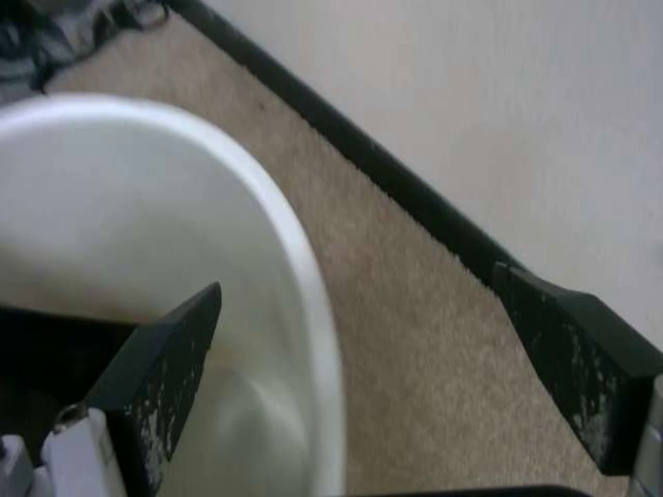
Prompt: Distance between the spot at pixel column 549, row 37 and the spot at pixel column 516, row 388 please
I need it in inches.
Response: 10.5in.

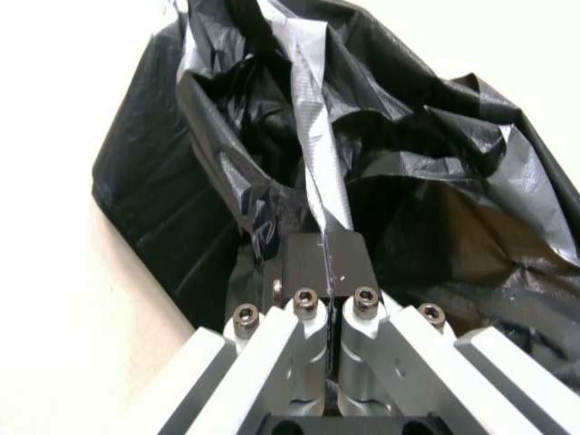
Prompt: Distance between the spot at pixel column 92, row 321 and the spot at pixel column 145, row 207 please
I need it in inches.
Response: 4.2in.

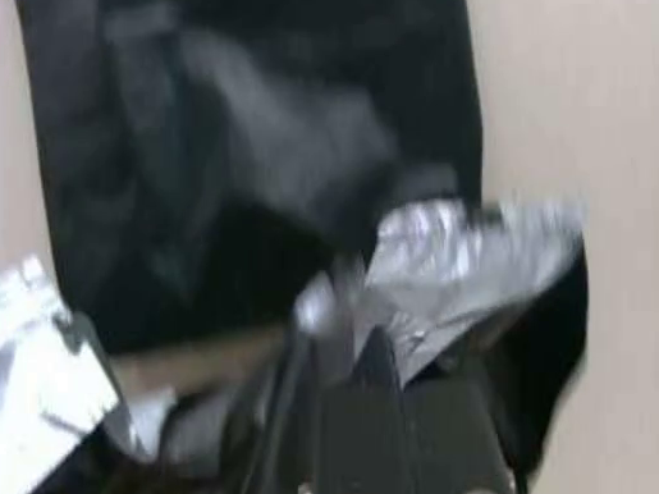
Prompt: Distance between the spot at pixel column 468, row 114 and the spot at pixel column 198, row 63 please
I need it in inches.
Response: 7.1in.

